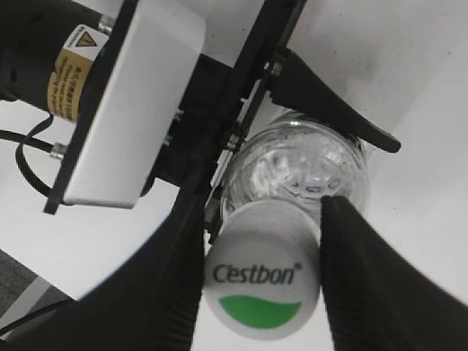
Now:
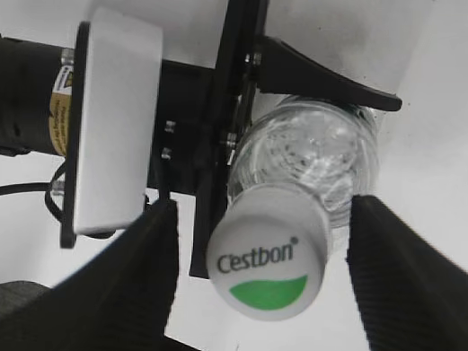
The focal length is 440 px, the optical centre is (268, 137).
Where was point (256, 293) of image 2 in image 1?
[245, 309]
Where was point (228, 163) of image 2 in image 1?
[217, 162]
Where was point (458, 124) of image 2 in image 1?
[441, 176]
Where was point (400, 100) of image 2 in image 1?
[399, 143]
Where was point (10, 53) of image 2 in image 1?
out of view
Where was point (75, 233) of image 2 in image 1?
[63, 201]
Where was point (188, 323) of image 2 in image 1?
hidden
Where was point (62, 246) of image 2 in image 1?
[46, 211]
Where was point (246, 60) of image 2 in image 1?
[265, 67]
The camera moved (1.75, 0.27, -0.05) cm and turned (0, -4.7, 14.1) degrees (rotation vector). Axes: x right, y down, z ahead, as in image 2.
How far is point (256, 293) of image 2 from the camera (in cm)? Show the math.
Same point in image 1: (245, 309)
Lens distortion: small
Without the rotation = (245, 309) rotated by (0, 4.7, -14.1) degrees = (323, 306)
Shift in x = 323 - 256 = 67 px
Pixels from centre = 323 - 268 = 55 px
Depth = (focal length * move right - pixels from centre * move ahead) / shift = (440 * 1.75 - 55 * (-0.05)) / 67 = (770 - (-2.75)) / 67 = 772.75 / 67 = 11.5 cm
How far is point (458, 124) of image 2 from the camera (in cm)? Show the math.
Same point in image 1: (441, 176)
Lens distortion: small
Without the rotation = (441, 176) rotated by (0, 4.7, -14.1) degrees = (488, 128)
Shift in x = 488 - 458 = 30 px
Pixels from centre = 488 - 268 = 220 px
Depth = (focal length * move right - pixels from centre * move ahead) / shift = (440 * 1.75 - 220 * (-0.05)) / 30 = (770 - (-11)) / 30 = 781 / 30 = 26.0 cm
